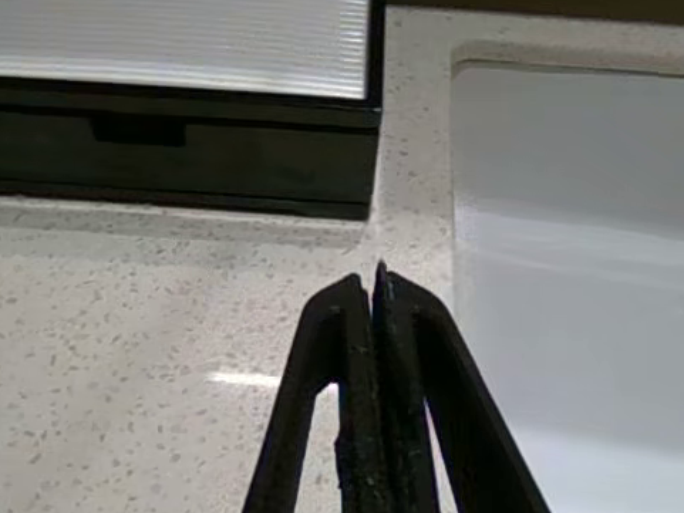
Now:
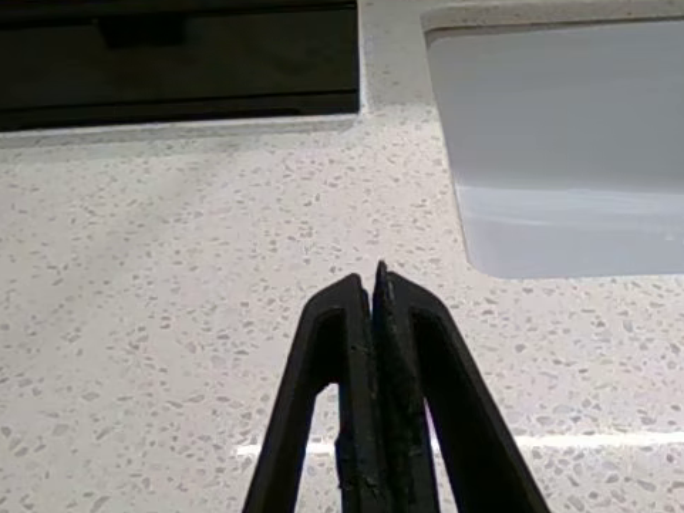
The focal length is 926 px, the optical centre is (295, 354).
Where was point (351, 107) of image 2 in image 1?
[360, 212]
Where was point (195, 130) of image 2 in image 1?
[190, 223]
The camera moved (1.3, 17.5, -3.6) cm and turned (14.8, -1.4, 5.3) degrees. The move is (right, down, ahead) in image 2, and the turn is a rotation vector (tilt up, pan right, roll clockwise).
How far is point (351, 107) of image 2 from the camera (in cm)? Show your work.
Same point in image 1: (360, 212)
Lens distortion: small
With the camera's turn undone = (360, 212) rotated by (-14.8, 1.4, -5.3) degrees = (380, 446)
Parallax in y = 446 - 107 = 339 px
Pixels from centre = 446 - 354 = 92 px
Depth = (focal length * move down - pixels from centre * move ahead) / parallax = (926 * 17.5 - 92 * (-3.6)) / 339 = (16205 - (-331.2)) / 339 = 16536.2 / 339 = 48.8 cm
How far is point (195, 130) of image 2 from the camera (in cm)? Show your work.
Same point in image 1: (190, 223)
Lens distortion: small
With the camera's turn undone = (190, 223) rotated by (-14.8, 1.4, -5.3) degrees = (213, 472)
Parallax in y = 472 - 130 = 342 px
Pixels from centre = 472 - 354 = 118 px
Depth = (focal length * move down - pixels from centre * move ahead) / parallax = (926 * 17.5 - 118 * (-3.6)) / 342 = (16205 - (-424.8)) / 342 = 16629.8 / 342 = 48.6 cm
